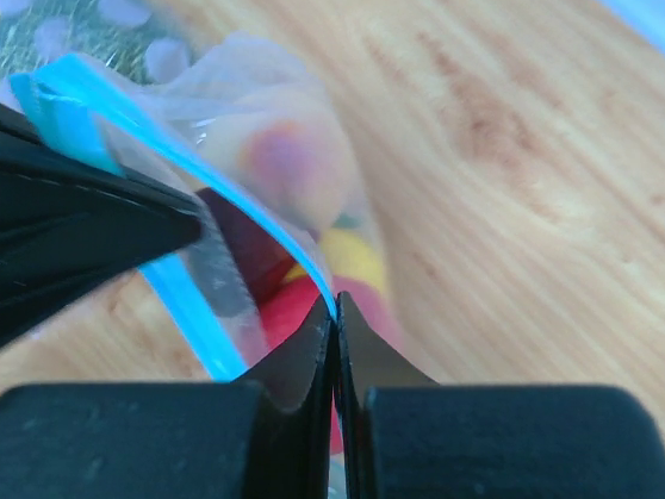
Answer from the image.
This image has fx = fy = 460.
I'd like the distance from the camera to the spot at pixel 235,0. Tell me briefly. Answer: It's about 371mm away.
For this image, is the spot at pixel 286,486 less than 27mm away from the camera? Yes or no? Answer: No
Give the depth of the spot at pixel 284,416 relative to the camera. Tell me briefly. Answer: Around 42mm.
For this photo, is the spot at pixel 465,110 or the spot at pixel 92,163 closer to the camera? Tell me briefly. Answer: The closer one is the spot at pixel 92,163.
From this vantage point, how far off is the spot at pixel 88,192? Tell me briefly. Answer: 114mm from the camera.
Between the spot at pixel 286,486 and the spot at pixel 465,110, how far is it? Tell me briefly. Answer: Best guess: 346mm.
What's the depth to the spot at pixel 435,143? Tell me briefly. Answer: It's about 348mm away.
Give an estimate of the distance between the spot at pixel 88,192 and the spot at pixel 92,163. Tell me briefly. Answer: It comes to 14mm.
